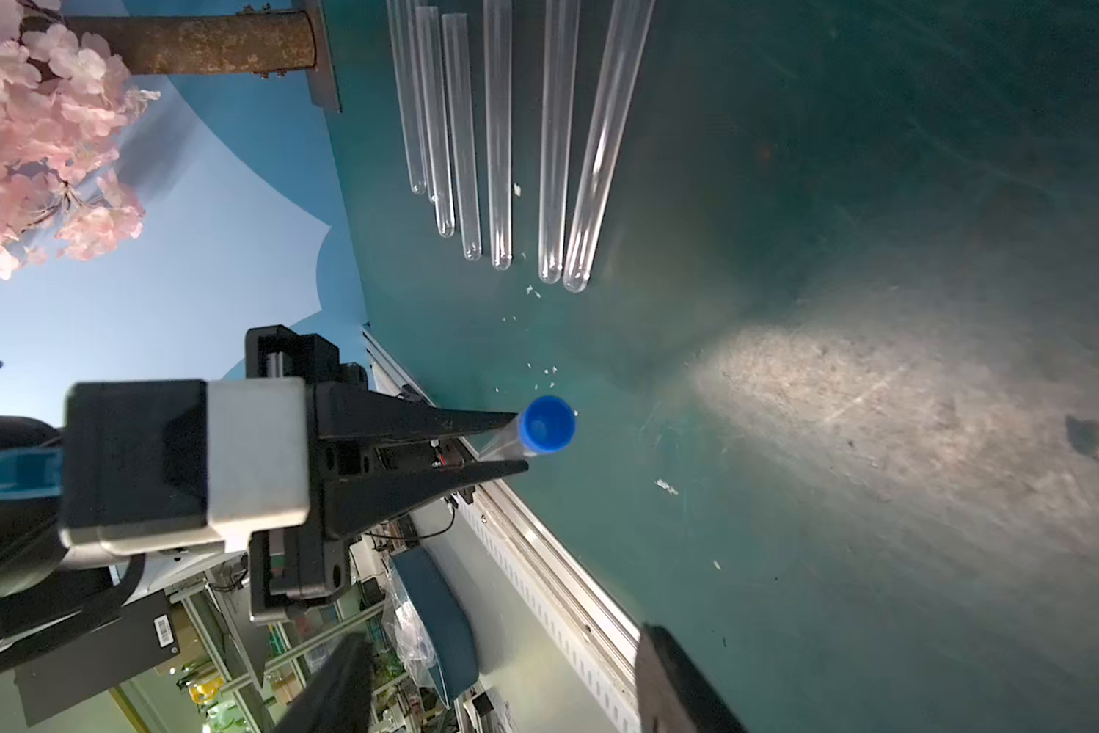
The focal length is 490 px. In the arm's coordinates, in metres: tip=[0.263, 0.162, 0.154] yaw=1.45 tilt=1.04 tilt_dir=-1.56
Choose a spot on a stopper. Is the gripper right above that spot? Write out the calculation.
Stopper: pixel (546, 428)
Going straight down, the gripper lands at: (901, 414)
Error right in the picture ≈ -0.069 m
Error up in the picture ≈ -0.015 m
Picture right, in the arm's axes = (cos(yaw), sin(yaw)) = (cos(1.45), sin(1.45)) = (0.121, 0.993)
Picture up, in the arm's axes = (-sin(yaw), cos(yaw)) = (-0.993, 0.121)
Move = error right · picture right + error up · picture up = -0.069 · (0.121, 0.993) + (-0.015) · (-0.993, 0.121) = (0.007, -0.070) m
Goal = tip + move = (0.263, 0.162) + (0.007, -0.070) = (0.270, 0.092) m
Distance to move = √(0.007² + (-0.070)²) = 0.070 m
Lined up (within 0.02 m)? 0.070 ≥ 0.02, so no
